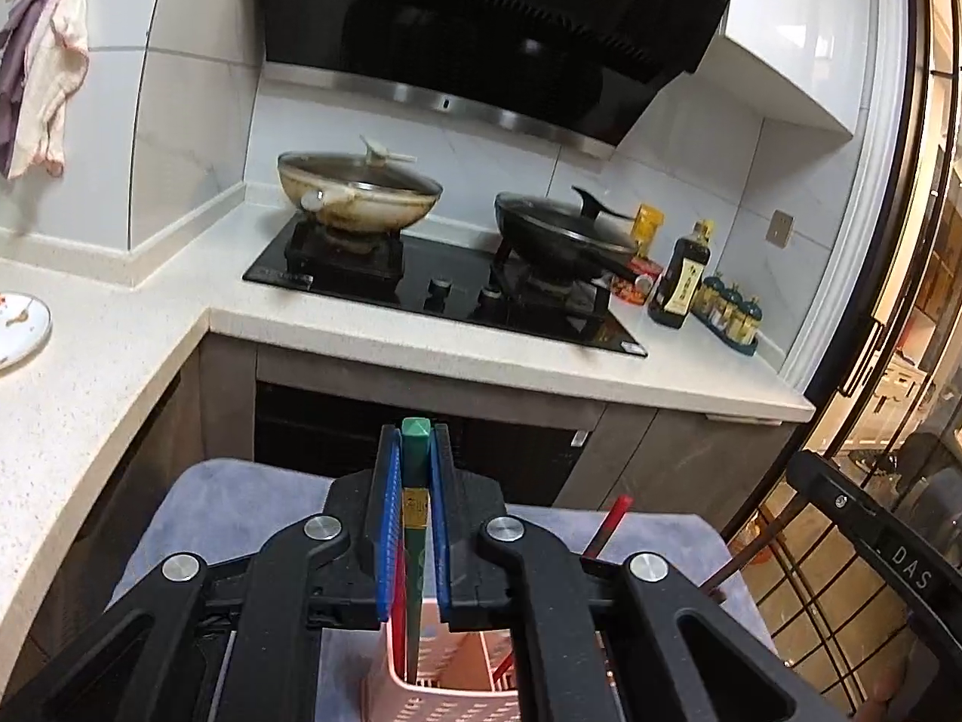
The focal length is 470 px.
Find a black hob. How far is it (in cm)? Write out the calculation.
Position in the image: (410, 274)
Edges: (271, 243), (608, 308)
Size in pixels = √((608 − 271)² + (308 − 243)²) = 343 px
Real size ≈ 70.6 cm
Depth = focal length × real size ÷ size in pixels = 470 × 70.6 ÷ 343 = 96.7 cm
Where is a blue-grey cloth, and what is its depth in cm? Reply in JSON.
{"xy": [222, 510], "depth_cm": 41.3}
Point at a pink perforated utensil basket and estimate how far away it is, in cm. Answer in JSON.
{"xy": [456, 704], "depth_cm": 19.3}
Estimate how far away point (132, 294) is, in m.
0.599
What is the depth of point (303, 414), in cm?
74.2
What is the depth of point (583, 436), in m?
0.788
